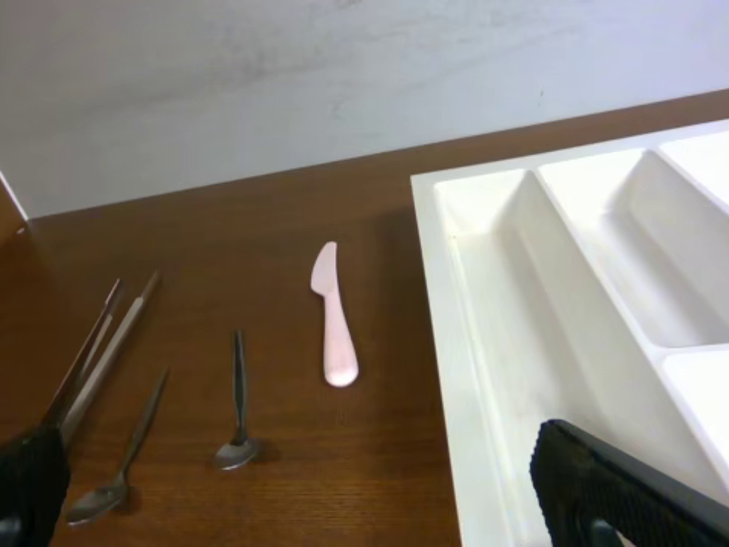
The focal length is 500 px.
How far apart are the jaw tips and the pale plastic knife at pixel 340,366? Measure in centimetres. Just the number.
22.6
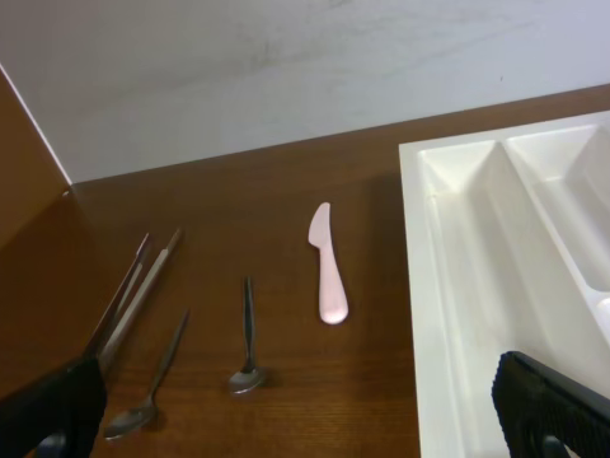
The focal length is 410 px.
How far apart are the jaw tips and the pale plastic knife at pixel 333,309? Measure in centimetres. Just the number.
22.4
